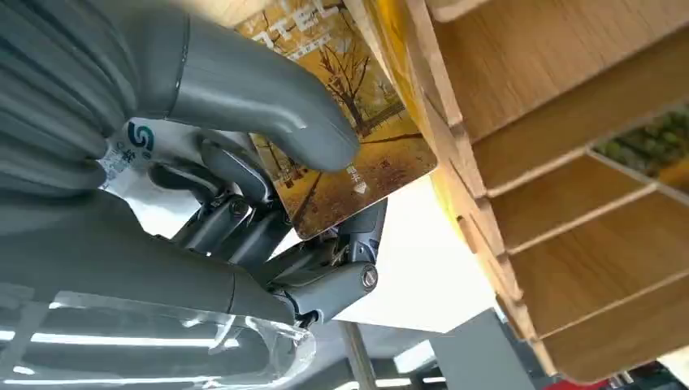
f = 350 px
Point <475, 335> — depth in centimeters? approx. 101.9 cm
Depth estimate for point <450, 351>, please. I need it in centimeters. approx. 102.8 cm
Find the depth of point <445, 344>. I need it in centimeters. approx. 104.7 cm
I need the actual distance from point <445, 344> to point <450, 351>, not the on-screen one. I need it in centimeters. approx. 2.4 cm
